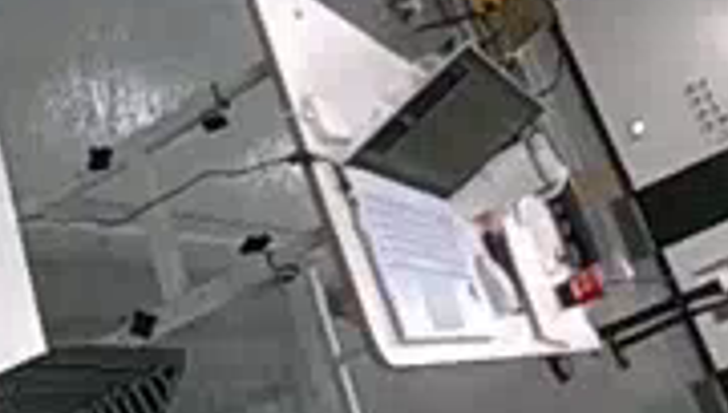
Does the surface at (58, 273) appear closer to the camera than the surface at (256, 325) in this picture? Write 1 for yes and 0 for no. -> 1
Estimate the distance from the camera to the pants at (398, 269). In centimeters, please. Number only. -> Not in the image.
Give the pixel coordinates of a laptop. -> (450, 119)
